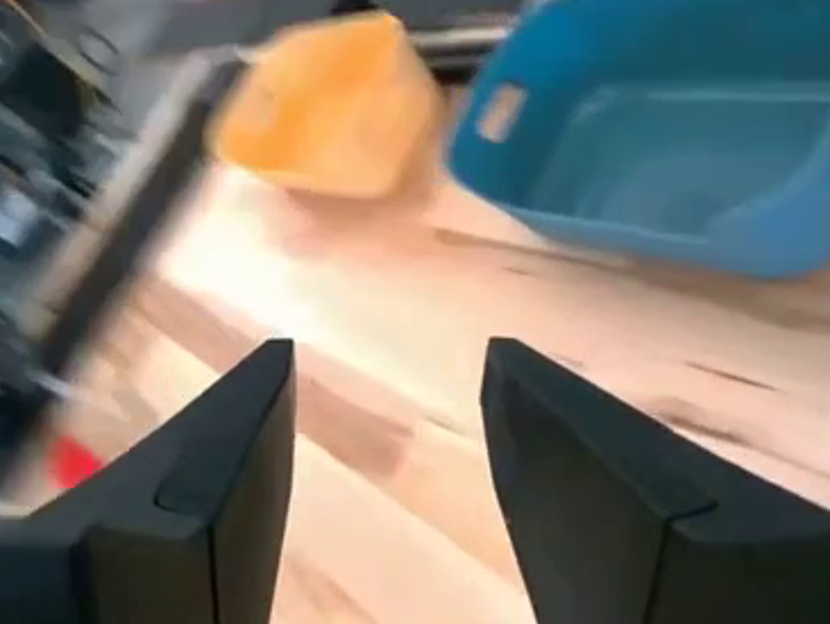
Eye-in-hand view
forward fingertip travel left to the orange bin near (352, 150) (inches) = 12.4
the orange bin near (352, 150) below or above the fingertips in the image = above
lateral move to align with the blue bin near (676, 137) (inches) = right 5.7
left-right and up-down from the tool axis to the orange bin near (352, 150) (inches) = right 0.2, down 1.6
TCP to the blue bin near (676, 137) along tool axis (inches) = 8.8
